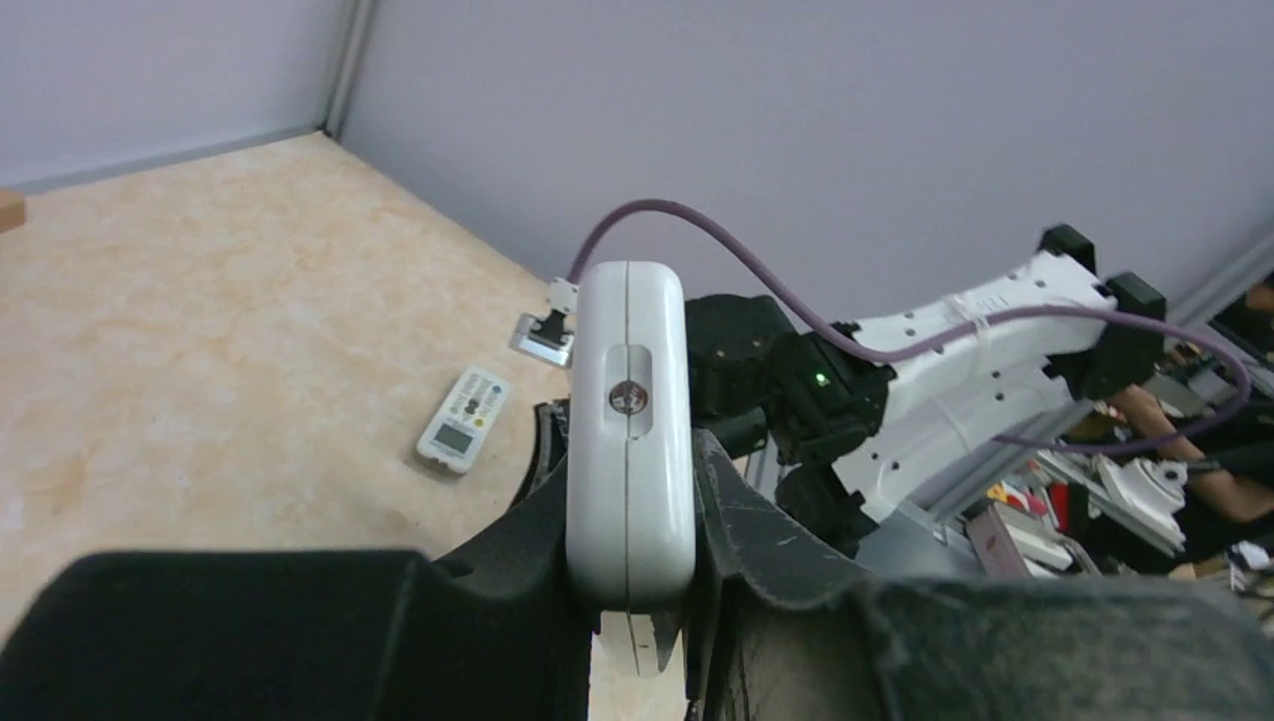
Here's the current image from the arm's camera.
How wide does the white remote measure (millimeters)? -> around 49 mm
